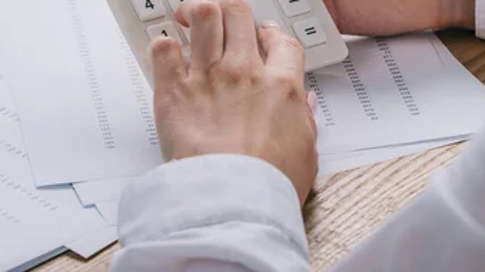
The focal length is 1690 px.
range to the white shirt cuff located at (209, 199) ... 76.7 centimeters
